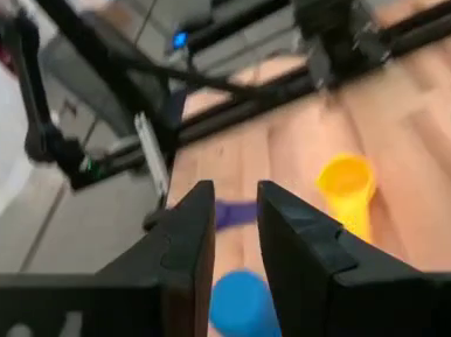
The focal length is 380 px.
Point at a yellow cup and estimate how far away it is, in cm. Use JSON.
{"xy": [345, 181], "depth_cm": 46.1}
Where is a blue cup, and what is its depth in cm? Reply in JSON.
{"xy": [242, 307], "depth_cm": 37.3}
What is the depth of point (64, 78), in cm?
135.8
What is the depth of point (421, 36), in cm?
58.5
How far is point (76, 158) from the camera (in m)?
0.805
